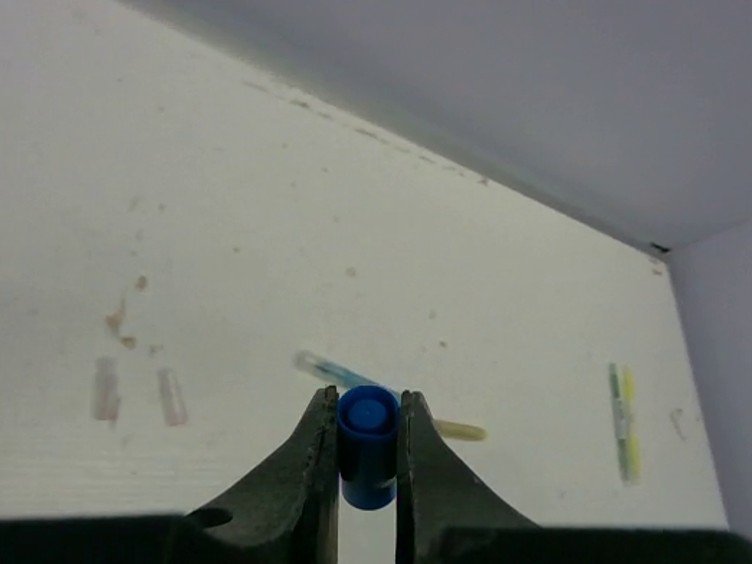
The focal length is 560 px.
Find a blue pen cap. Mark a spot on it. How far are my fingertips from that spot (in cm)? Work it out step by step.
Where the fingertips would meet: at (383, 400), depth ≈ 14.8 cm
Blue pen cap: at (368, 407), depth ≈ 12.5 cm
Ahead = object depth - fingertip depth = 12.5 - 14.8 = -2.3 cm
Right of the fingertips ≈ -0.2 cm
Down from the fingertips ≈ -0.2 cm
Straight-line distance = √(ahead² + right² + down²) = √((-2.3)² + (-0.2)² + (-0.2)²) = 2.3 cm
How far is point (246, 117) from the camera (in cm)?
43.0
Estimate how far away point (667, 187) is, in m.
0.753
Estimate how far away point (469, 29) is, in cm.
47.5
